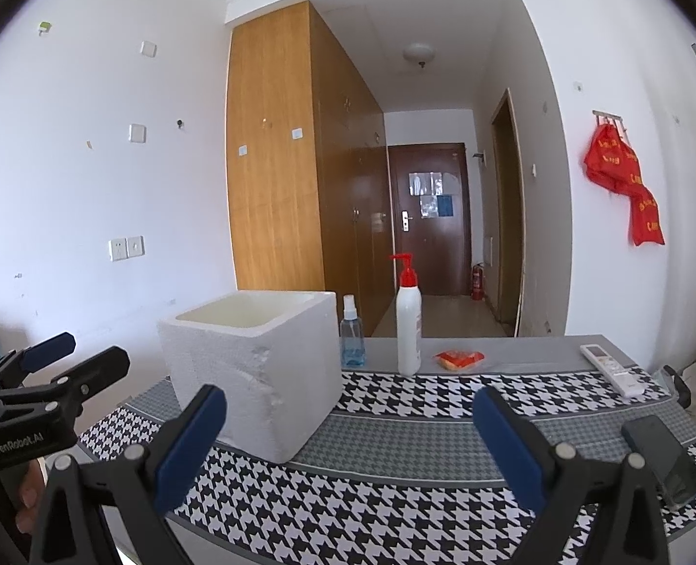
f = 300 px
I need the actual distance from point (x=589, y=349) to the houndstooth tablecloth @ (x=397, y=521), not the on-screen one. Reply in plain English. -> roughly 489 mm
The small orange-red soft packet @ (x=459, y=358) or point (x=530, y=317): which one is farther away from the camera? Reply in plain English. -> point (x=530, y=317)
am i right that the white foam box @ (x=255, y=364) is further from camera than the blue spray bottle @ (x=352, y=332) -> No.
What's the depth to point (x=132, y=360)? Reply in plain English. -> The depth is 1021 mm.
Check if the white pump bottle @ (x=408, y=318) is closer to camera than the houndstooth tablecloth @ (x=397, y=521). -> No.
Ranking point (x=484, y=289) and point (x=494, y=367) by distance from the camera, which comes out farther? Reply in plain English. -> Point (x=484, y=289) is further.
